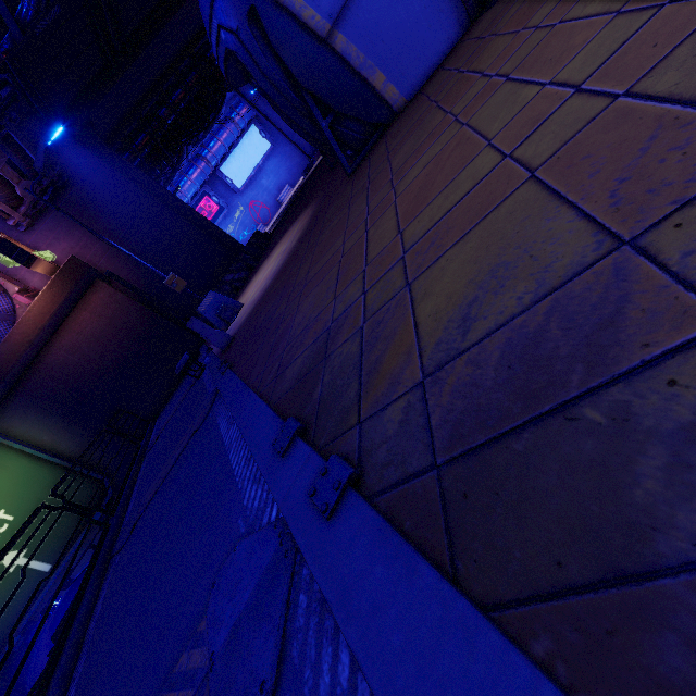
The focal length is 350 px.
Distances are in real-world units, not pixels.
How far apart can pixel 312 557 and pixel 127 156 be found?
25.2m

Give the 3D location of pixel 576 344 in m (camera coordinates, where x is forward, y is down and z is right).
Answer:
(1.09, -0.01, 0.72)

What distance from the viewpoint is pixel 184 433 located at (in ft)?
22.6

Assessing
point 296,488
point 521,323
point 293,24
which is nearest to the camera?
point 521,323

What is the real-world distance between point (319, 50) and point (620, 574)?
7.74m

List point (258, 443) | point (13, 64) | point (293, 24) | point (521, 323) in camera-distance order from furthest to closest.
point (13, 64)
point (293, 24)
point (258, 443)
point (521, 323)

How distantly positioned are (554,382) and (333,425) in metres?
1.25

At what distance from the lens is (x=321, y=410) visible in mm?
2281

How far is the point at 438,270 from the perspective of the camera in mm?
2061

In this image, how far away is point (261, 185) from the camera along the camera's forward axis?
3947cm

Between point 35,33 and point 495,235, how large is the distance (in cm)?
1812

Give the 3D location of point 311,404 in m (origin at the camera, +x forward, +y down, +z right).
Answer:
(2.46, 0.40, -0.26)

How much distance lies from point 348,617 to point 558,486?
0.81m

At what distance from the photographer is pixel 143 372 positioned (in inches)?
578

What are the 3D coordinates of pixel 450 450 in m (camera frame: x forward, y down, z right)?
(1.25, 0.37, 0.37)

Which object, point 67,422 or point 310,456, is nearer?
point 310,456

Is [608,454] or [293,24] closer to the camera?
[608,454]

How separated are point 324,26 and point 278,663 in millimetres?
7827

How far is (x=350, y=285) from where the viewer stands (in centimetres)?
324

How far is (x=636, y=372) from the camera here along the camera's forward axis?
91 cm

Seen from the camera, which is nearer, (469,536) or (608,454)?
(608,454)

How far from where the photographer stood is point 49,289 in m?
12.9

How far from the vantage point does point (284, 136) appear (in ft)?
98.1
